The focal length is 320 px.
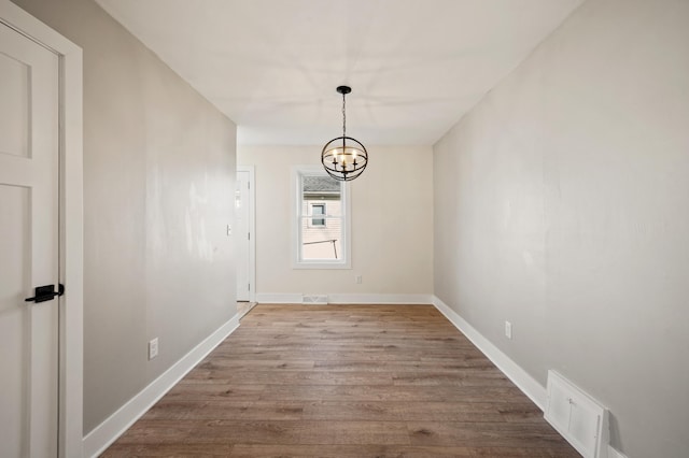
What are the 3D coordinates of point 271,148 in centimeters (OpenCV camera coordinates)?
(-117, -129, 513)

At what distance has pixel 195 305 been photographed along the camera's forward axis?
2.90 m

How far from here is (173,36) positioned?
6.97ft

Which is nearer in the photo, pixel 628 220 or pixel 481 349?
pixel 628 220

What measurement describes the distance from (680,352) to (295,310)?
13.4 feet

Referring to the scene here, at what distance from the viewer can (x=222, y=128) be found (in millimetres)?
3539

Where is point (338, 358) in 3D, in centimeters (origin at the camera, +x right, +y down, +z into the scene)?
(-6, 121, 299)

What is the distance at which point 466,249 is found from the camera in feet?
12.0

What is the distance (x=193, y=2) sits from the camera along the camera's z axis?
1.81 metres

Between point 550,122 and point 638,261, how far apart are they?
1.05 m

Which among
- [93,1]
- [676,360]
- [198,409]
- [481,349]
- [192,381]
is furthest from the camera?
[481,349]

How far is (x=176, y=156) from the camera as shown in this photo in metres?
2.60

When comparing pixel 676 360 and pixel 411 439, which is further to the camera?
pixel 411 439

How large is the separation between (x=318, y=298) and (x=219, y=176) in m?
2.51

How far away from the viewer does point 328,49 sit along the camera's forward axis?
227 cm

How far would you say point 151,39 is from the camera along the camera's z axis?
2.16m

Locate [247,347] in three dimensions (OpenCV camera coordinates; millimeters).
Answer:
(-994, 1213, 3258)

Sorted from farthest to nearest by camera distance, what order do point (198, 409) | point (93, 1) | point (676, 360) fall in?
point (198, 409) → point (93, 1) → point (676, 360)

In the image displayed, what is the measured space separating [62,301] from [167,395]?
121 cm

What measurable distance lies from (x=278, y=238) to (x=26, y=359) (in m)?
3.77

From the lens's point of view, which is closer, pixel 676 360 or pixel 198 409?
pixel 676 360

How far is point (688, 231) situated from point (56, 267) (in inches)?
108

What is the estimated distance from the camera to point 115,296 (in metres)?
1.93
